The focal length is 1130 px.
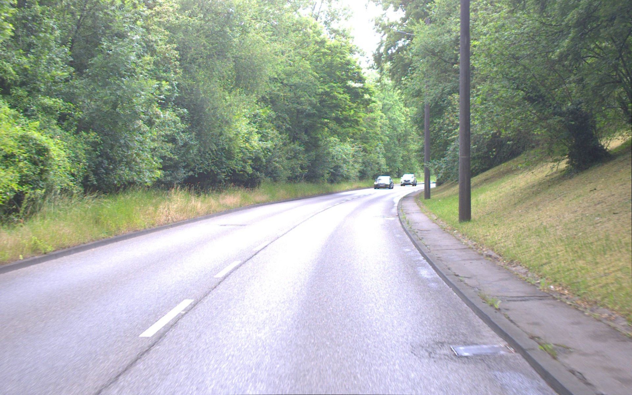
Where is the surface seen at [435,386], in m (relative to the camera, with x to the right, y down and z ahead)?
(0.89, 1.40, 8.22)

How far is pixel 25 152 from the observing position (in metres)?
23.3

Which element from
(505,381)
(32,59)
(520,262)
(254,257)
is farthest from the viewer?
(32,59)

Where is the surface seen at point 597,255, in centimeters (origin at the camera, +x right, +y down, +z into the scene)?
(390, 85, 1551)

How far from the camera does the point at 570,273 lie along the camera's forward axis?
14.5m

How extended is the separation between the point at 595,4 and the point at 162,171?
1566cm

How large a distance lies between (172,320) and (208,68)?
3281 centimetres

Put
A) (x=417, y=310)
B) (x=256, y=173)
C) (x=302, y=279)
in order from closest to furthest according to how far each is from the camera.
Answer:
(x=417, y=310), (x=302, y=279), (x=256, y=173)

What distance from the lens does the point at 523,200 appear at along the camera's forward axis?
3163 cm

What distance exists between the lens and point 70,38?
29389 millimetres

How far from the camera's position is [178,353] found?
9.65 metres

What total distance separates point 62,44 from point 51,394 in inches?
800

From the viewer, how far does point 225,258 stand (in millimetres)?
20358

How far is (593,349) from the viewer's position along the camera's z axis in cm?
927

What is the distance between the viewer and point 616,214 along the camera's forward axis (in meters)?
19.8

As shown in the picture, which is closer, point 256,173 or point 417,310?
point 417,310

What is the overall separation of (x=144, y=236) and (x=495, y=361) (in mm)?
18433

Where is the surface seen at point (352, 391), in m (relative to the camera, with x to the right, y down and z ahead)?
(0.27, 1.39, 7.98)

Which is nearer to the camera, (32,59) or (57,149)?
(57,149)

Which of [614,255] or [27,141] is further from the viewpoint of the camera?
[27,141]

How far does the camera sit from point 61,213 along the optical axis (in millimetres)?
22205

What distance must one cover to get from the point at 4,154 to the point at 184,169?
23.1 m

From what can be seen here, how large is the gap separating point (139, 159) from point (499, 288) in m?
18.8
